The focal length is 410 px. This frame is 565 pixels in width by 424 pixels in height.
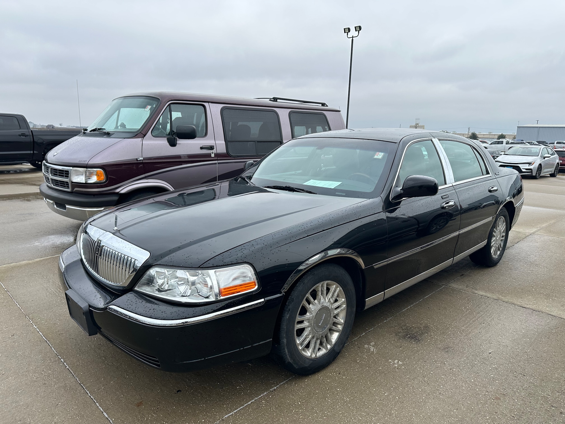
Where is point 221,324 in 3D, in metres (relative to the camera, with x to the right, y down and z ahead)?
(-0.31, 0.58, 2.08)

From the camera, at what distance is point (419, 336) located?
3133 millimetres

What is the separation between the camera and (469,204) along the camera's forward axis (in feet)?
12.6

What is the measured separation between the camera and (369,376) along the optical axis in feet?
8.57

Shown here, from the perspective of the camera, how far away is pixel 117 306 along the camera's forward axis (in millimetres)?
2164

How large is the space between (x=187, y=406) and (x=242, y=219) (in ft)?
3.67

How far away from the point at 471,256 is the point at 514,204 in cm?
87

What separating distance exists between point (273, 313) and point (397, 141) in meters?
1.94

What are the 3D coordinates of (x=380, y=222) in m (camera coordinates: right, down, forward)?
(0.70, 0.08, 2.88)

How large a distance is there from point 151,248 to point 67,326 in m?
1.51

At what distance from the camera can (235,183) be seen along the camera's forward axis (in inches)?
147

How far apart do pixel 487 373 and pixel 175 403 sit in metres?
1.98

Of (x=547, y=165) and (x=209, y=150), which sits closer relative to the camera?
(x=209, y=150)

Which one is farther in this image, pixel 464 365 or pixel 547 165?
pixel 547 165

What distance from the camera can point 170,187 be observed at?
17.9 ft

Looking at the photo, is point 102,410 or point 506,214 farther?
point 506,214

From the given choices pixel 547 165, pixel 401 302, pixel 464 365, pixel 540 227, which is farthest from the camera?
pixel 547 165

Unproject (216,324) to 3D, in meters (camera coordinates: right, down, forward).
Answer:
(-0.34, 0.57, 2.07)

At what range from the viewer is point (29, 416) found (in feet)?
7.24

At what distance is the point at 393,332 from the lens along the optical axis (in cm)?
319

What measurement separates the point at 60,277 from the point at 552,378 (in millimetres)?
3359

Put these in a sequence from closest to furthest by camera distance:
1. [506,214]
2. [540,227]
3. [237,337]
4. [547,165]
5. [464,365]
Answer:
[237,337] < [464,365] < [506,214] < [540,227] < [547,165]

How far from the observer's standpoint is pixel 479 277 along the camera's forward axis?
4.45 meters
